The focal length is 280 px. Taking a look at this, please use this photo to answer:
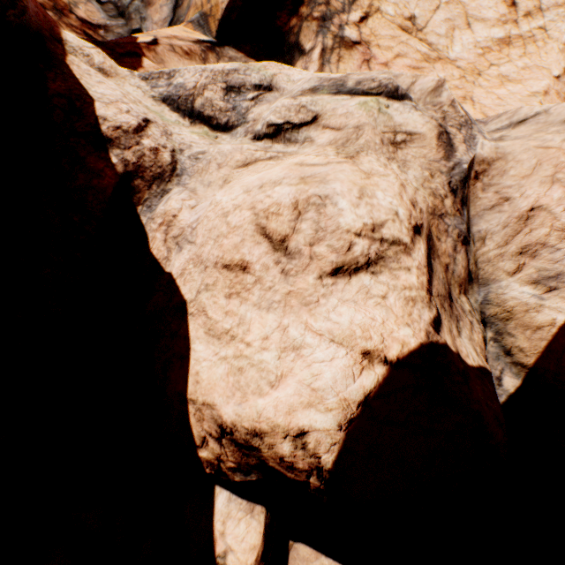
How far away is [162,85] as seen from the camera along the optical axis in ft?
17.3

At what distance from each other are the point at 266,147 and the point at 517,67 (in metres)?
13.2

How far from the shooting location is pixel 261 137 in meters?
4.51

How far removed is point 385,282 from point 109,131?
4.30 metres

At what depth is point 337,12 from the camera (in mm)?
10852

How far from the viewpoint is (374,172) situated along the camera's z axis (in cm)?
261

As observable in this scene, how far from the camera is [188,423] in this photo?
274 cm

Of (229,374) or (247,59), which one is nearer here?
(229,374)

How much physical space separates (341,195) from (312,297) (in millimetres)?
904

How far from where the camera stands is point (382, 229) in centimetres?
235

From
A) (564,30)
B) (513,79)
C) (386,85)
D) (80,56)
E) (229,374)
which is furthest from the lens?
(564,30)

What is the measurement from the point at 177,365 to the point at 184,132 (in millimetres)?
4003

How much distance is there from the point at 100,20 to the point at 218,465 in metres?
17.8

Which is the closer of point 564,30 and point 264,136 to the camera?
point 264,136

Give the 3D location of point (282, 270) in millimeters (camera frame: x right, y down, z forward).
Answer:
(-4, -107, 2539)

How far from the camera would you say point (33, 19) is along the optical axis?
4227 mm

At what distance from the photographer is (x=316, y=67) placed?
10.6m

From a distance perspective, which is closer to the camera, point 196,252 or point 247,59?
point 196,252

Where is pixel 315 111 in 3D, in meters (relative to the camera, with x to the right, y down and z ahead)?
(0.49, -2.53, 4.19)

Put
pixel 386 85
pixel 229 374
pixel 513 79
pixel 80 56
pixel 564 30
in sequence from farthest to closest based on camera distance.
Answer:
pixel 564 30 > pixel 513 79 > pixel 80 56 > pixel 386 85 > pixel 229 374

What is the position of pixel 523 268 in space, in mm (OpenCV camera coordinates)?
(2741, -155, 3207)

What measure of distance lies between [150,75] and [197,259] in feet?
14.7

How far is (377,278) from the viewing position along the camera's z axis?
2232mm
